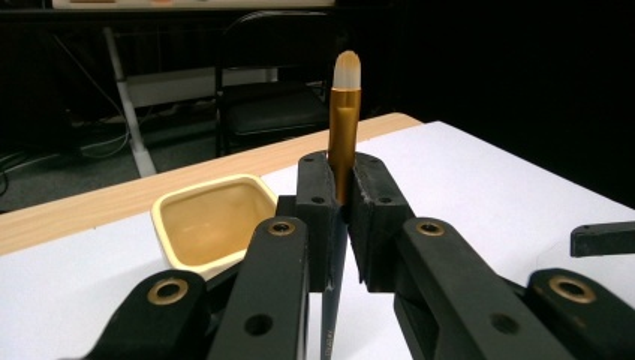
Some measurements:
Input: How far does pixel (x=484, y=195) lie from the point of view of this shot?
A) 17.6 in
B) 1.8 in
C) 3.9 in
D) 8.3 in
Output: A) 17.6 in
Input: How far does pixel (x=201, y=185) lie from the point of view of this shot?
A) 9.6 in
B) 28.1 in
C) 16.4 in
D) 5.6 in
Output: A) 9.6 in
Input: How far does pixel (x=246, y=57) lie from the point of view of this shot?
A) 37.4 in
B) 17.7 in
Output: A) 37.4 in
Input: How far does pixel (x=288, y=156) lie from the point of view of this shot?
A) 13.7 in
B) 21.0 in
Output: B) 21.0 in
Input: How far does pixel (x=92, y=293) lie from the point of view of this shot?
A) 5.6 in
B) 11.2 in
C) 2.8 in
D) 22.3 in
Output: B) 11.2 in
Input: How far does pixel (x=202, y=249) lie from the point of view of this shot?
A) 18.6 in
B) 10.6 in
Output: B) 10.6 in
